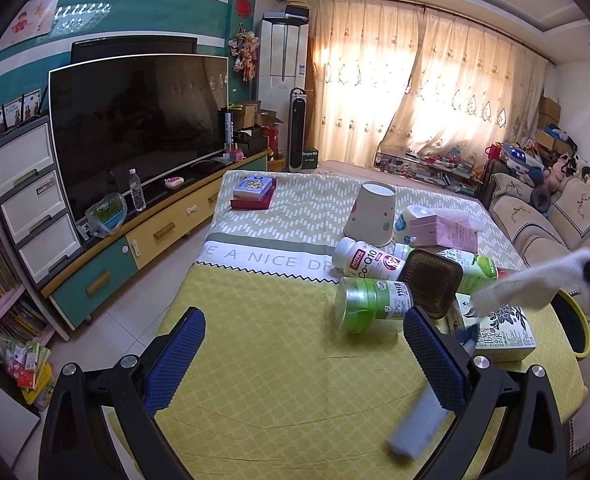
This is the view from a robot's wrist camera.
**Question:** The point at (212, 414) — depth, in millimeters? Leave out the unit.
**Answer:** 154

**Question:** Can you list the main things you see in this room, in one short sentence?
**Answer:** I see a covered table with tubs, boxes and a paper cup, plus a television on a cabinet, curtains and a sofa.

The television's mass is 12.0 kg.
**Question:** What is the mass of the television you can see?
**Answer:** 12.0 kg

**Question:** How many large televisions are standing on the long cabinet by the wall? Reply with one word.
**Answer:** One

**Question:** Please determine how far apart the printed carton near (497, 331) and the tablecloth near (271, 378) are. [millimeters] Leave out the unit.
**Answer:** 243

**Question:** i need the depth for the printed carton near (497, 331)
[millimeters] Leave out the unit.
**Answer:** 183

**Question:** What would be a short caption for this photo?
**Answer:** Cluttered table in a living room

